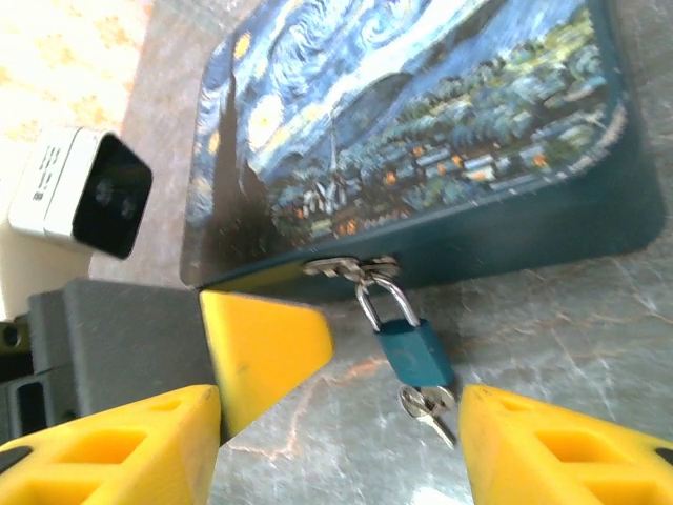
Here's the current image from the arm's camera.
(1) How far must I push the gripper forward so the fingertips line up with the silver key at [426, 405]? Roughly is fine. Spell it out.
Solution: Fifty-five millimetres
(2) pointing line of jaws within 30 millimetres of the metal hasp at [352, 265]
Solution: Yes
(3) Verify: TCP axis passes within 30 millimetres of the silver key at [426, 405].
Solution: No
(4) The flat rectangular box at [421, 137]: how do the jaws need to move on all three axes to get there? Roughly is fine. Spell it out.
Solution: Twenty millimetres right, fifty-two millimetres up, thirty-eight millimetres forward
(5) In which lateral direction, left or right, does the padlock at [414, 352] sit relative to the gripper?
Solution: Right
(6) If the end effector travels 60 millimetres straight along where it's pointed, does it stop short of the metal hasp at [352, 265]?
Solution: No
